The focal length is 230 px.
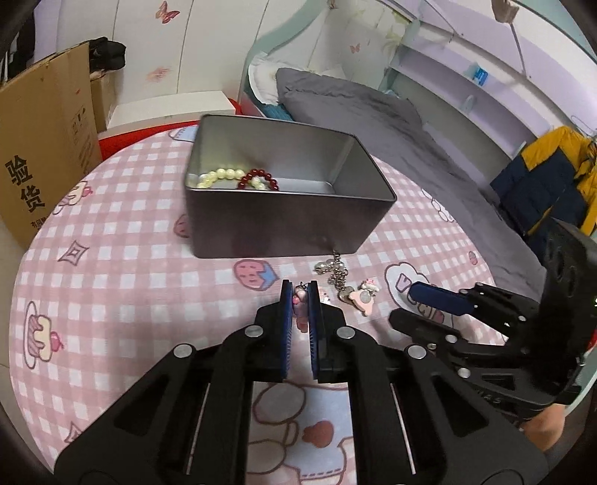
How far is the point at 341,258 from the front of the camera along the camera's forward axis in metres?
0.20

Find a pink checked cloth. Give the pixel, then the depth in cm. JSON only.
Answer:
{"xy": [112, 261], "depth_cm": 12.7}

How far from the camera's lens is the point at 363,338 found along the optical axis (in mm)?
74

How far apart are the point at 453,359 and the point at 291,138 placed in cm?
21.0

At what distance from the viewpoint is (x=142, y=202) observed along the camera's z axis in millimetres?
166

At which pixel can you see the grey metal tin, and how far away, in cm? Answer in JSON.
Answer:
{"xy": [280, 224], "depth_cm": 14.5}

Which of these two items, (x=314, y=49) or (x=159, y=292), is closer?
(x=159, y=292)

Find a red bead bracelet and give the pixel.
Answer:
(258,177)

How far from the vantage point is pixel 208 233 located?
137 millimetres

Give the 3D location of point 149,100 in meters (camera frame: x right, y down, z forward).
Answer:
(-0.789, -0.676, 0.873)

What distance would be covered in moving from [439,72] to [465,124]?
431 millimetres

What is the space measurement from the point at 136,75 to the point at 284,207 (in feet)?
4.24

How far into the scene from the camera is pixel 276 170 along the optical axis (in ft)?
0.73

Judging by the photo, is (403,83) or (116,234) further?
(403,83)

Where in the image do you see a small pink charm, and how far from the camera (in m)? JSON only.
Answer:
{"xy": [300, 312], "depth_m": 0.115}

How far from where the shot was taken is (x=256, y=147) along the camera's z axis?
0.20 metres

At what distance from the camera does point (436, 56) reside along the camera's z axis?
1.09m

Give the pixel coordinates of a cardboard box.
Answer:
[41, 149]

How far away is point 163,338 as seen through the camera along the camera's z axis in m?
0.11

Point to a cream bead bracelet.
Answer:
[220, 175]

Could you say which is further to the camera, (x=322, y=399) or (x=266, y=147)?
(x=266, y=147)

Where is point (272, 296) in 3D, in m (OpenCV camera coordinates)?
(-0.019, 0.046, 0.155)

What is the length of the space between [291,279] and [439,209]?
0.27 m
